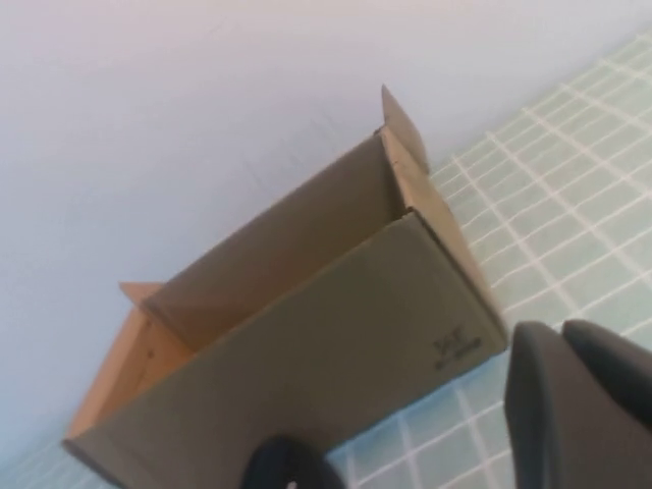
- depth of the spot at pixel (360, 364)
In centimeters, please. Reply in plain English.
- From where the picture was taken, the spot at pixel (360, 364) is about 43.0 cm away.
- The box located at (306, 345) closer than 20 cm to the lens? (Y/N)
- N.
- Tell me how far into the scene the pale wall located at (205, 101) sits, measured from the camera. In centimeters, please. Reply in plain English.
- The camera's distance to the pale wall located at (205, 101) comes out to 70.0 cm.
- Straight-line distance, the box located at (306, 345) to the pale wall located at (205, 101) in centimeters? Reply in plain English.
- From the box located at (306, 345) to the pale wall located at (205, 101) it is 39.0 cm.
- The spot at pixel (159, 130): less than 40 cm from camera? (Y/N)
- N.
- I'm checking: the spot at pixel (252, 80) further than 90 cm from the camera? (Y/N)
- N.
